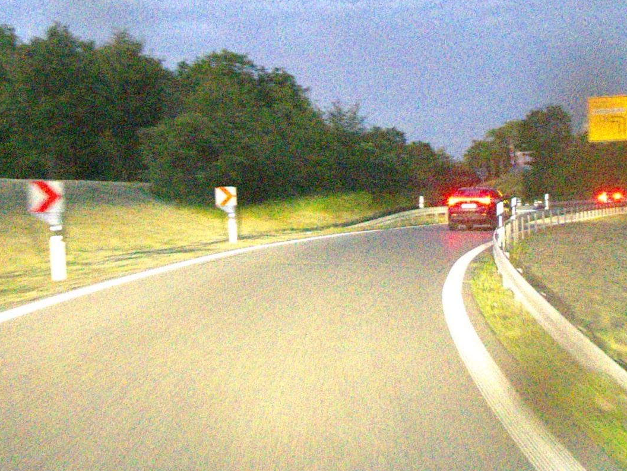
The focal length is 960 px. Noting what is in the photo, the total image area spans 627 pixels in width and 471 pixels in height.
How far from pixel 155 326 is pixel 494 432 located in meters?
5.64

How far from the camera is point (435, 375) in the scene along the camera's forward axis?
8.53 meters

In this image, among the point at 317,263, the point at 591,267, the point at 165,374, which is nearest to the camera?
the point at 165,374

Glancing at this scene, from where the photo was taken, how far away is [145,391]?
7.52 m

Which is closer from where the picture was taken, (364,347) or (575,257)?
(364,347)

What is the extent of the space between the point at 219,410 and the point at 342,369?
1.91m

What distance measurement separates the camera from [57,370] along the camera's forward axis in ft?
27.2

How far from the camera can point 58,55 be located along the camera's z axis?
39.1 m

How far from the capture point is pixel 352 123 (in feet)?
214

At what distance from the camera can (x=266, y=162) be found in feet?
134

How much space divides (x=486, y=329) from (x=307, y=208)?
34960 millimetres

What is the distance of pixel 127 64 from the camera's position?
45.3m

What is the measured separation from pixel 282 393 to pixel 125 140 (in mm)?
40336

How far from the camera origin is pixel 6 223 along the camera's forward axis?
2234 centimetres

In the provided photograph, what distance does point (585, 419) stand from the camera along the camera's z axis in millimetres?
6970

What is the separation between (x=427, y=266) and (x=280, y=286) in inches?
211

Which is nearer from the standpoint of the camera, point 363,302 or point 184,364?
point 184,364

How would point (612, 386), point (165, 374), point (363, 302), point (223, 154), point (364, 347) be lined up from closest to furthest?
point (612, 386)
point (165, 374)
point (364, 347)
point (363, 302)
point (223, 154)

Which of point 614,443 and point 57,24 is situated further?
point 57,24

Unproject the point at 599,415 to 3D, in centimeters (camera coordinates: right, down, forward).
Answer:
(209, 125, 714)

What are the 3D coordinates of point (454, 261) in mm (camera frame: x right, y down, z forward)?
(3274, 574, 22380)

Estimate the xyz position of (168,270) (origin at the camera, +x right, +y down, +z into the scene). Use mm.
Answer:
(-2861, 661, 18894)

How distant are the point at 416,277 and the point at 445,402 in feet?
36.2
